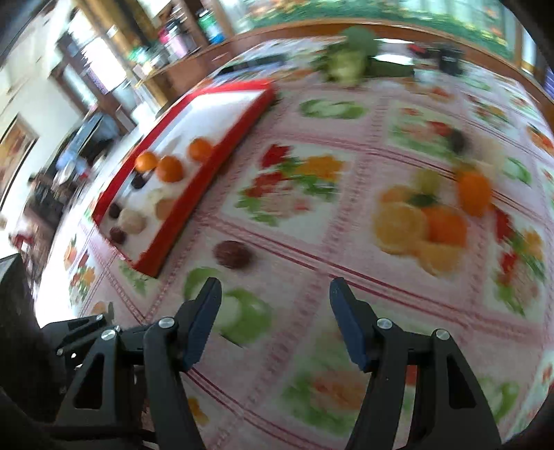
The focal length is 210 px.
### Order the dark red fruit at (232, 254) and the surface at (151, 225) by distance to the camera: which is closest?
the dark red fruit at (232, 254)

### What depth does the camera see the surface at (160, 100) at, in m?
1.621 m

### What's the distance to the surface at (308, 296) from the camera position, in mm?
141 mm

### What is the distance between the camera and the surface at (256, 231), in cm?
17.8 cm

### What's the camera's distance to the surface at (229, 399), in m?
0.115 m

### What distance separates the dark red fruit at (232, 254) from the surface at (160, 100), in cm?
225.2 cm

